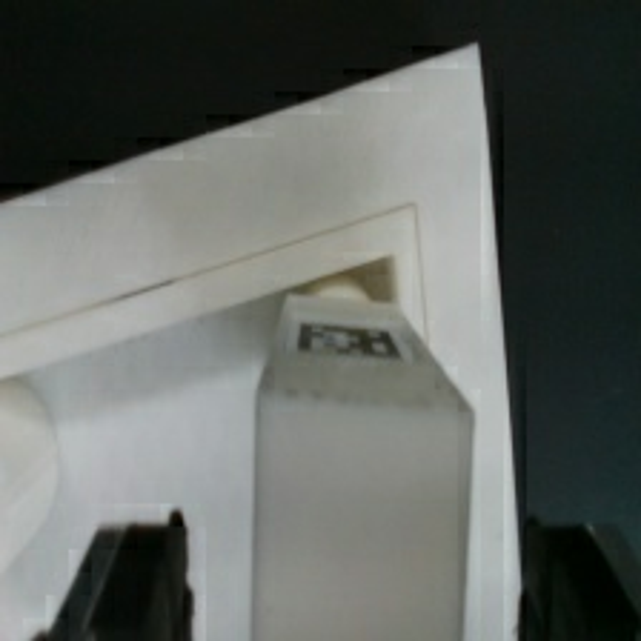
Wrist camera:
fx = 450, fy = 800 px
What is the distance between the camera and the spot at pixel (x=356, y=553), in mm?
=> approximately 65 millimeters
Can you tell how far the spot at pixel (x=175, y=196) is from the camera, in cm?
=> approximately 12.2 centimeters
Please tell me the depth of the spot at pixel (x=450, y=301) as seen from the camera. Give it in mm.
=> approximately 122 millimeters
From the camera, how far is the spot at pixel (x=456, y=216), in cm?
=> approximately 12.0 centimeters
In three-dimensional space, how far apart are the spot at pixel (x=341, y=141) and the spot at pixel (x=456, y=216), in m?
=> approximately 0.032 meters
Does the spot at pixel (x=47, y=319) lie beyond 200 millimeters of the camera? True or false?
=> false
